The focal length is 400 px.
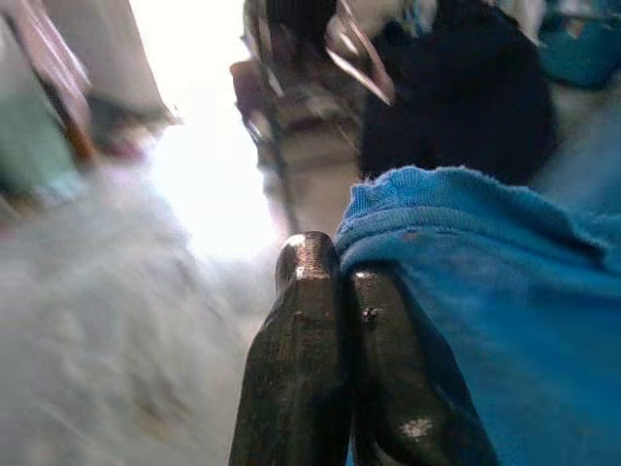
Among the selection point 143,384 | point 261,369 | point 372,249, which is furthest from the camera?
point 143,384

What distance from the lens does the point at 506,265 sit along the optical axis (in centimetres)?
9.2

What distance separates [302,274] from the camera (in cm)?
7.6

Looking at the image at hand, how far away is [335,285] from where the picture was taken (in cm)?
7.4

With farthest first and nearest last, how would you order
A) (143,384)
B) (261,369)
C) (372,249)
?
1. (143,384)
2. (372,249)
3. (261,369)

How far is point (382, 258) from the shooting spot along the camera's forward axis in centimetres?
8.2

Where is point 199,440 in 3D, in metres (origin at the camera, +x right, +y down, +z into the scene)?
(-0.257, 0.472, 0.877)

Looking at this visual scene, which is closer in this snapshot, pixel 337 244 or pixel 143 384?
pixel 337 244

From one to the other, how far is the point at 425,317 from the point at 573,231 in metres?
0.057

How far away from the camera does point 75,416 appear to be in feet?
3.145

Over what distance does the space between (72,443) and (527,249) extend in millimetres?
1132

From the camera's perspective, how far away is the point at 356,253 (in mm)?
83

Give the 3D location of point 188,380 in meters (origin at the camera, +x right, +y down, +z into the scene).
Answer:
(-0.321, 0.384, 1.004)

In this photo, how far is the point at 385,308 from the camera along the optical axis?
0.066m

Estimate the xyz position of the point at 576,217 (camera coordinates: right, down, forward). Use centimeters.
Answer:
(6.8, -0.3, 9.9)

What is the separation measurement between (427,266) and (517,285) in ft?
0.083

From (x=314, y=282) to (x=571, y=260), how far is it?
7.0cm

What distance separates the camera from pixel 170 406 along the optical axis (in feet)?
3.117

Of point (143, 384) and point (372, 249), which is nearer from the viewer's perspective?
point (372, 249)

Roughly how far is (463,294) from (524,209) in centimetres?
2.5

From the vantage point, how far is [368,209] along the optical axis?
9.1 cm

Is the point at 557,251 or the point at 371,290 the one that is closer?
the point at 371,290
